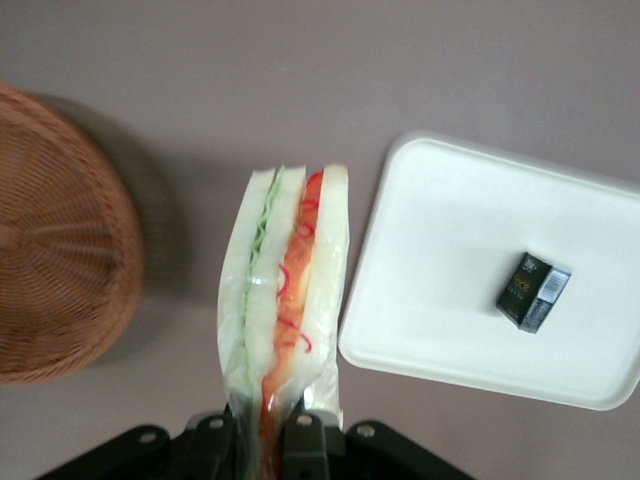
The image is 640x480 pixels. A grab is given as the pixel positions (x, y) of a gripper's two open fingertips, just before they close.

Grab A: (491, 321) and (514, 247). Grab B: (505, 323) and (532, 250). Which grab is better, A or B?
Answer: B

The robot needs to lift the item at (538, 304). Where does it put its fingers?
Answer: [[508, 324], [549, 253]]

